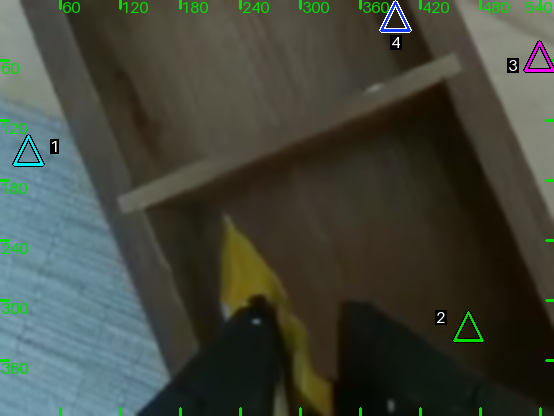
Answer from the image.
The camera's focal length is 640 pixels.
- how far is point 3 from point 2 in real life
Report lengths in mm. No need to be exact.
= 73
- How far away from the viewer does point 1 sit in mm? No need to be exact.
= 178
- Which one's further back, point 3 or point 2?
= point 3
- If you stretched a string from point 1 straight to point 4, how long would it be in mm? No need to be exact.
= 106
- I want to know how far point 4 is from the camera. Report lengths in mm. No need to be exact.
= 157
